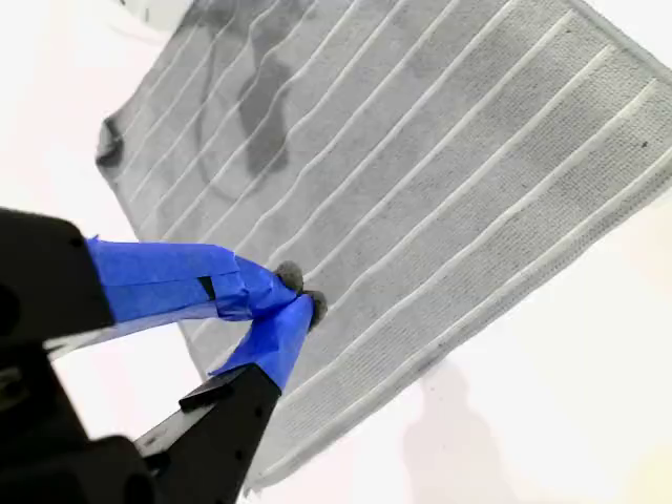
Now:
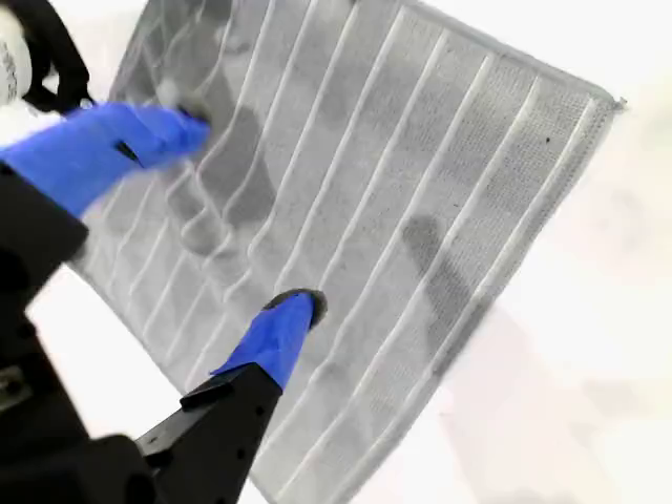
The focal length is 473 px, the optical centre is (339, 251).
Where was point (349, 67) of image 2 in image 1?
[461, 20]
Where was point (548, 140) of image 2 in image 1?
[645, 144]
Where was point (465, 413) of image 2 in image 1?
[460, 396]
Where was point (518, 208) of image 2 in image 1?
[587, 204]
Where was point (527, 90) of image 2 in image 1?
[639, 90]
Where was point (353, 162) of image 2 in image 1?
[432, 115]
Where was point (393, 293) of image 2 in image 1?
[427, 256]
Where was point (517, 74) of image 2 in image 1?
[633, 71]
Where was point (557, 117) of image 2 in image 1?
[662, 123]
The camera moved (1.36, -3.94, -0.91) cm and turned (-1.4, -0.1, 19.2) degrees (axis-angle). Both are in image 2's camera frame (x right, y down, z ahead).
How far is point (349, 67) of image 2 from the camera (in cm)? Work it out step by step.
In image 1: (461, 20)
Lens distortion: small
Without the rotation = (461, 20) rotated by (1.4, 0.1, -19.2) degrees = (378, -22)
Disparity in y = -22 − 67 = -89 px
Pixels from centre = -22 − 251 = -273 px
Depth = (focal length × move down − pixels from centre × move ahead) ÷ disparity = (473 × (-3.94) − (-273) × (-0.91)) ÷ (-89) = (-1863.62 − 248.43) ÷ (-89) = -2112.05 ÷ (-89) = 23.7 cm
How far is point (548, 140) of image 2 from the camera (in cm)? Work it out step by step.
In image 1: (645, 144)
Lens distortion: small
Without the rotation = (645, 144) rotated by (1.4, 0.1, -19.2) degrees = (594, 36)
Disparity in y = 36 − 140 = -104 px
Pixels from centre = 36 − 251 = -215 px
Depth = (focal length × move down − pixels from centre × move ahead) ÷ disparity = (473 × (-3.94) − (-215) × (-0.91)) ÷ (-104) = (-1863.62 − 195.65) ÷ (-104) = -2059.27 ÷ (-104) = 19.8 cm
